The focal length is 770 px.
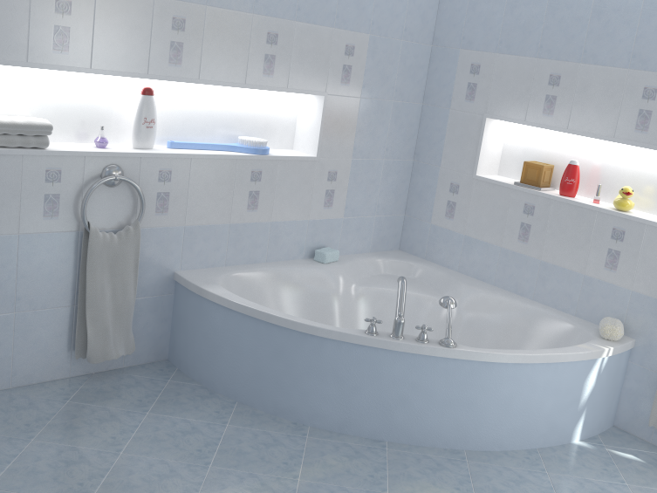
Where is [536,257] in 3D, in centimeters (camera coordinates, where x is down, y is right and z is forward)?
(6, 107, 397)

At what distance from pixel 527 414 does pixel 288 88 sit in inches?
74.5

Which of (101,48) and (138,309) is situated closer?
(101,48)

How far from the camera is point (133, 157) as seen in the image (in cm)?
336

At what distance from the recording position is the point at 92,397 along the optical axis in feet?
10.8

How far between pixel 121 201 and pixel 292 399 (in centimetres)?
113

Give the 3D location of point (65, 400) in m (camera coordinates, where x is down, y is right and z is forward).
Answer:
(0.63, -1.09, 3.25)

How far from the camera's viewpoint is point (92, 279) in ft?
10.9

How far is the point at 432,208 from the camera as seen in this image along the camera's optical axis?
14.7ft

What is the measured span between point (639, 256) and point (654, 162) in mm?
475

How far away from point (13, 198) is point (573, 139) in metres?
2.69

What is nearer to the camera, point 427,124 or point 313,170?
point 313,170

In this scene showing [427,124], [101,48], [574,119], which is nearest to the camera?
[101,48]

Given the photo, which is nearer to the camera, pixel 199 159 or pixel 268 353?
pixel 268 353

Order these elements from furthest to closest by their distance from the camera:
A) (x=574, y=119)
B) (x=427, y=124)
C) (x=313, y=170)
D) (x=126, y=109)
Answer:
1. (x=427, y=124)
2. (x=313, y=170)
3. (x=574, y=119)
4. (x=126, y=109)

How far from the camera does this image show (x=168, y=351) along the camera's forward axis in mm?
3764

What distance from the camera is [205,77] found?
3484 millimetres

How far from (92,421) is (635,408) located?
2.44m

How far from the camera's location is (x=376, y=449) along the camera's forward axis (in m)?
3.18

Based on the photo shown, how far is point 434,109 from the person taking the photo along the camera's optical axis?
14.5ft

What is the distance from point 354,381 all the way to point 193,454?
71 centimetres

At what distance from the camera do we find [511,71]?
4.01 meters

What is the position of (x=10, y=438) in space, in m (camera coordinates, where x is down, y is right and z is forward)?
(0.71, -1.17, 2.91)
